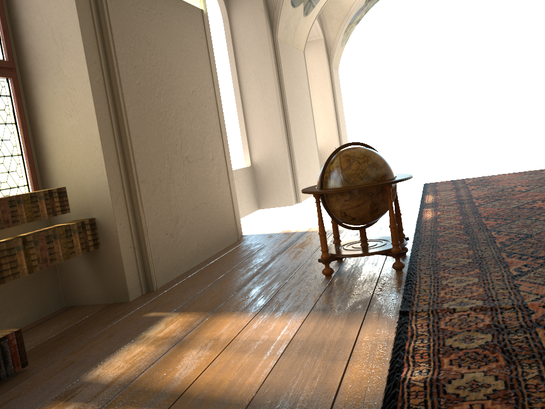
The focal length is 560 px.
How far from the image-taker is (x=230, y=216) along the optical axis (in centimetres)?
961

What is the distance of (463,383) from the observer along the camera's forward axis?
3.22 metres

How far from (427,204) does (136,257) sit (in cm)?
596

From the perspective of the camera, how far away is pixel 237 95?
13.9m

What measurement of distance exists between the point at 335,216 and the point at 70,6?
3.76 meters

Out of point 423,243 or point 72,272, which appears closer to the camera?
point 72,272

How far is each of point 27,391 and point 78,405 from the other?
0.66 meters

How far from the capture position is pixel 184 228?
25.9 feet

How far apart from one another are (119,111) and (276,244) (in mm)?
3343

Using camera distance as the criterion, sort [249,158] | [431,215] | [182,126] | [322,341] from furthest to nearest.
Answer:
[249,158], [431,215], [182,126], [322,341]

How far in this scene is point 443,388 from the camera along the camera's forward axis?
3.18 meters

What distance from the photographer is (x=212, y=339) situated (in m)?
4.74

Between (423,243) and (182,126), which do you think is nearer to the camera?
(423,243)

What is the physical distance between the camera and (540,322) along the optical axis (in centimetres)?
396

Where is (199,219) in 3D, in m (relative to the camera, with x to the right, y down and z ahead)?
(-1.10, 0.23, 8.39)

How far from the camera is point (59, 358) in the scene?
486cm

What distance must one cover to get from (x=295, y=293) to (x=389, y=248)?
3.82 ft

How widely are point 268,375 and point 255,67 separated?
35.9 ft

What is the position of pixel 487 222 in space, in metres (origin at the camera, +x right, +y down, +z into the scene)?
(3.04, 0.25, 7.92)

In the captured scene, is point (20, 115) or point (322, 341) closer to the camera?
point (322, 341)

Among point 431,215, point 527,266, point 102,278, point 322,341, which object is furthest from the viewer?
point 431,215

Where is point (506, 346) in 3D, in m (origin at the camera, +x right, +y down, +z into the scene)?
(1.52, 0.92, 3.64)

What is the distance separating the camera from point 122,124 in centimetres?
670
